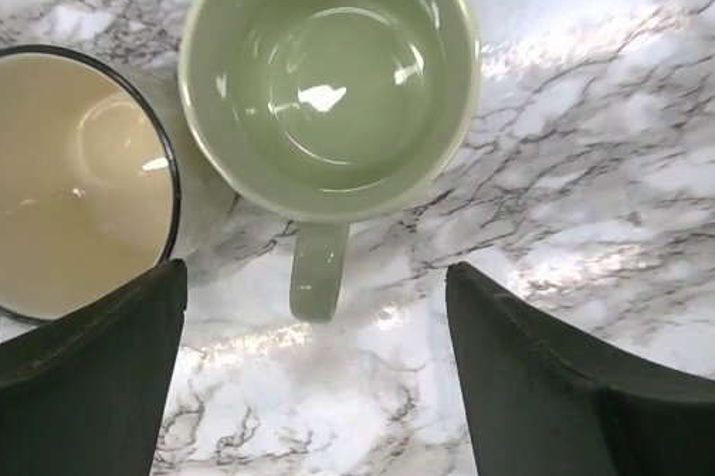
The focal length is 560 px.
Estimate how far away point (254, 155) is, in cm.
18.8
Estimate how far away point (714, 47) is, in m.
0.230
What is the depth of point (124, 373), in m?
0.107
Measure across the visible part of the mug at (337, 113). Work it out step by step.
Physical size ≈ 8.4 cm
Edges: (193, 7), (429, 182)
Size in pixels = √((429 − 193)² + (182 − 7)²) = 294 px
